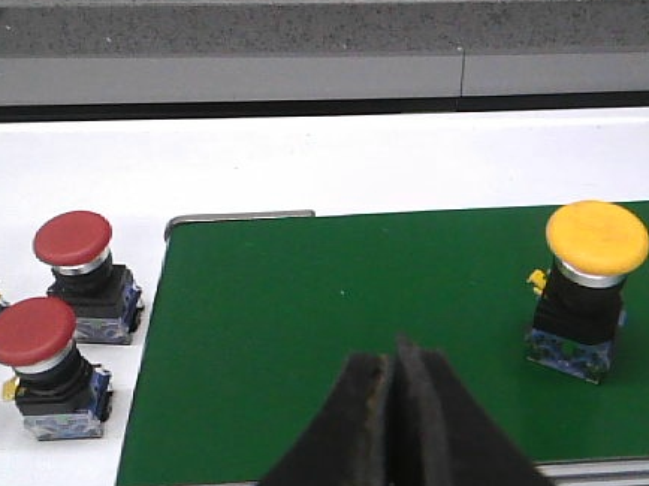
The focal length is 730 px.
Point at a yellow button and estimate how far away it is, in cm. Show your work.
Position in the image: (595, 235)
Edges: (548, 238), (648, 238)
Apparent span = 648 - 548 = 100 px
Physical span ≈ 3.8 cm
Distance = focal length · physical span / apparent span = 730 · 3.8 / 100 = 27.7 cm
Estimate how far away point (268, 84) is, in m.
0.56
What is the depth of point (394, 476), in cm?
10.5
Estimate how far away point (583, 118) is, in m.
0.57
